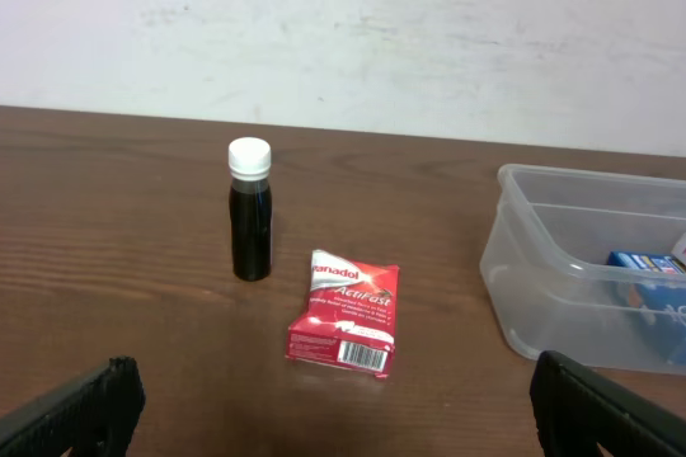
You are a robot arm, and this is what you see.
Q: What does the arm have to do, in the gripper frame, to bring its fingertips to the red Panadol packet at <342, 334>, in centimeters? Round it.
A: 1 cm to the right, 11 cm down and 14 cm forward
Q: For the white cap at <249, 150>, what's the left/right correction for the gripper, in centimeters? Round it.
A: 5 cm to the left
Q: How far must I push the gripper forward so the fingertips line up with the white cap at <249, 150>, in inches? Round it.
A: 8 in
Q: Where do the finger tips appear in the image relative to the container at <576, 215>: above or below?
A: below
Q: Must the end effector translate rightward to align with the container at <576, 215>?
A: yep
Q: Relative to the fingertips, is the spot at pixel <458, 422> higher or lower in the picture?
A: lower
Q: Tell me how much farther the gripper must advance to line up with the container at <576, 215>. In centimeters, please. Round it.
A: 24 cm
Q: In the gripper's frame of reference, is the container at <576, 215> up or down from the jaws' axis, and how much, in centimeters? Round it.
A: 7 cm down
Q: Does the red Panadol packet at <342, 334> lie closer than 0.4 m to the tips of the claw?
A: yep
